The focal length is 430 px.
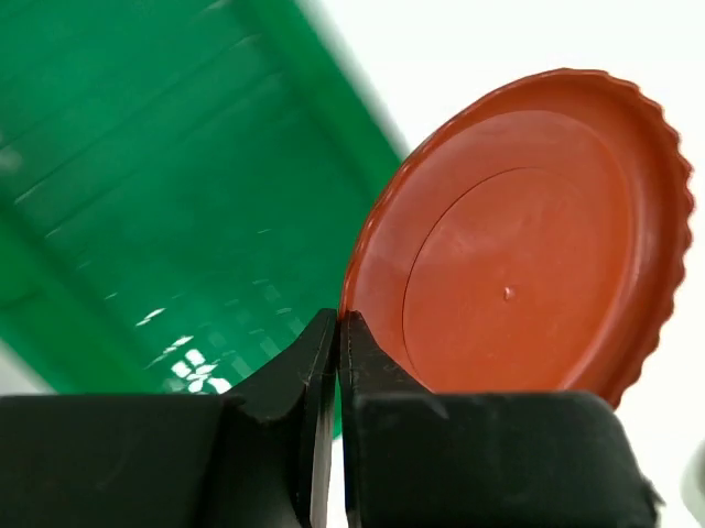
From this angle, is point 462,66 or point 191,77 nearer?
point 191,77

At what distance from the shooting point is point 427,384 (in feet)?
0.569

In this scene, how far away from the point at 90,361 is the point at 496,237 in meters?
0.265

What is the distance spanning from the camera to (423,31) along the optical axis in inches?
12.32

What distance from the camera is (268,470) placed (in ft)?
0.176

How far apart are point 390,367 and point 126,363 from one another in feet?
0.896

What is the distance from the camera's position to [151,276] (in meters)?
0.297

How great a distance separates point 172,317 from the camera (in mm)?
304

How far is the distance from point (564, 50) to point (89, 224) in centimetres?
37.6

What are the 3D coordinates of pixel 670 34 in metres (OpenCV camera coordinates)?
(0.262, -0.196, 0.356)

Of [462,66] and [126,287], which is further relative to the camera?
[462,66]

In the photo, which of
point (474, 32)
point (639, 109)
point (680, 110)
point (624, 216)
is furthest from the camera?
point (680, 110)

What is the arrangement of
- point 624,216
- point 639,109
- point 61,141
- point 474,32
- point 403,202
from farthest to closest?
point 474,32 → point 61,141 → point 624,216 → point 639,109 → point 403,202

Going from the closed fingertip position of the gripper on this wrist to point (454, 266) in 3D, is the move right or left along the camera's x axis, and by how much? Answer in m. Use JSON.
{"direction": "right", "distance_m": 0.042}

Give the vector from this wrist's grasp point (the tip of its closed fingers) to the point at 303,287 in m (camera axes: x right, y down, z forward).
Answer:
(-0.033, -0.003, 0.169)

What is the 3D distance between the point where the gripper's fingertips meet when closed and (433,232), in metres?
0.044

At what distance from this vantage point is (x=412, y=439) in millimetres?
31

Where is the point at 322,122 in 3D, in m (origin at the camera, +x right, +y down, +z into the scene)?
(-0.023, -0.102, 0.298)

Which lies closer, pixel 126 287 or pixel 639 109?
pixel 639 109

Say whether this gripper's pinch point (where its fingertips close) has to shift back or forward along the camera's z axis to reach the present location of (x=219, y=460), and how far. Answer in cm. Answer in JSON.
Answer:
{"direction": "back", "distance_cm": 11.2}

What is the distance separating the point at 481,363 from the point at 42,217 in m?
0.285

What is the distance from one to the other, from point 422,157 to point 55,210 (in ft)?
0.849

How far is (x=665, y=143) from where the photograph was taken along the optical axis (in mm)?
173

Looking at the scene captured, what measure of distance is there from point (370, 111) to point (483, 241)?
12.5 centimetres

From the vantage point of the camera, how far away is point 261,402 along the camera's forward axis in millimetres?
72

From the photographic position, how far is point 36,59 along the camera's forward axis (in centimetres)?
26.4

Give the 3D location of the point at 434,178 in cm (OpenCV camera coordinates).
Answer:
(2.7, -3.1, 14.5)
